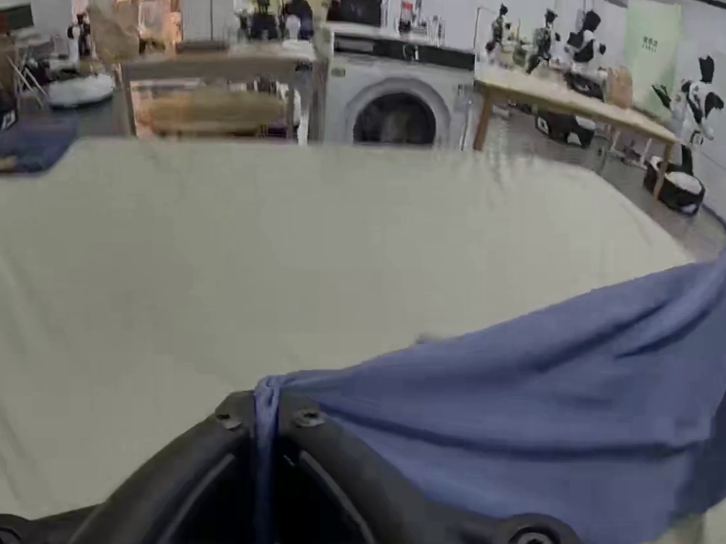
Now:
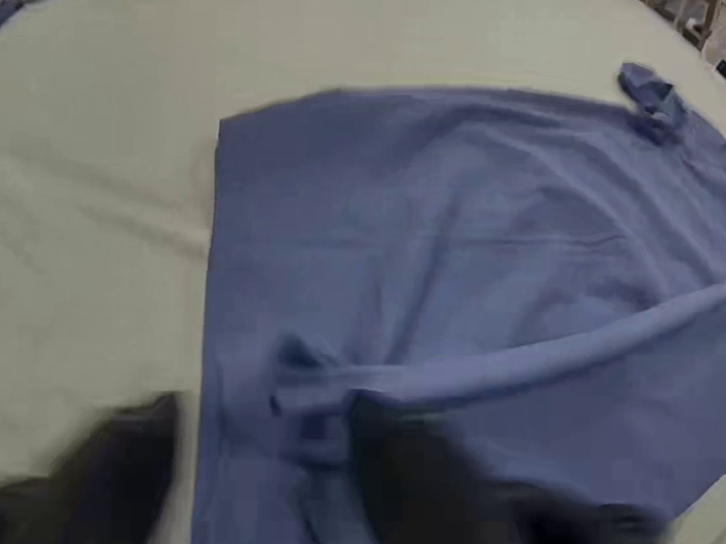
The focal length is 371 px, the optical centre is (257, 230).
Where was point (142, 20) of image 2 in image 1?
[191, 200]
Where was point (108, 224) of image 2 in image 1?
[190, 367]
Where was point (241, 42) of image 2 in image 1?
[269, 241]
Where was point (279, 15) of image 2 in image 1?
[296, 219]
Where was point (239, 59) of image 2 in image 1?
[269, 256]
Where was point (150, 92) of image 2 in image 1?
[208, 274]
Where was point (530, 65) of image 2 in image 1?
[472, 265]
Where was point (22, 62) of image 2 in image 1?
[90, 209]
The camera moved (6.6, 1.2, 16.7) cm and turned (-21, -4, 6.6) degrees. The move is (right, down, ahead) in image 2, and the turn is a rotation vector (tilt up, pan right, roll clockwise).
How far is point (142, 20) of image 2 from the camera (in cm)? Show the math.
Same point in image 1: (191, 200)
Lens distortion: too large to triangulate
Estimated depth ≈ 45.3 cm
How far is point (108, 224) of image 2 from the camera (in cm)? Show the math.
Same point in image 1: (190, 367)
Lens distortion: too large to triangulate
Estimated depth ≈ 23.9 cm
